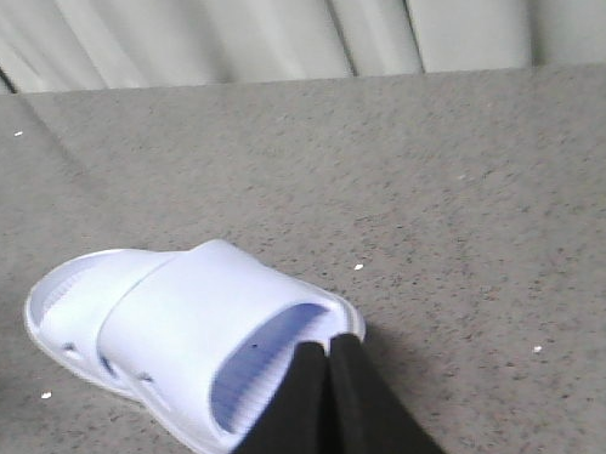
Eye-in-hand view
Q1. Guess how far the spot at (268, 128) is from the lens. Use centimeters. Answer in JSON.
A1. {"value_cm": 57.5}

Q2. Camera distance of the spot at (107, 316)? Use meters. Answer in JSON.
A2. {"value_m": 0.312}

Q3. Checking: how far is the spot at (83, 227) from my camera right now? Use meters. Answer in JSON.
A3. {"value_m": 0.570}

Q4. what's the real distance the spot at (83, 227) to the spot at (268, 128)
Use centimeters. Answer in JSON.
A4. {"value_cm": 19.8}

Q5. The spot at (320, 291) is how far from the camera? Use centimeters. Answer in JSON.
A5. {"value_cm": 30.2}

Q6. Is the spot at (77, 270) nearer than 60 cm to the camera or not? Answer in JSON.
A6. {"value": true}

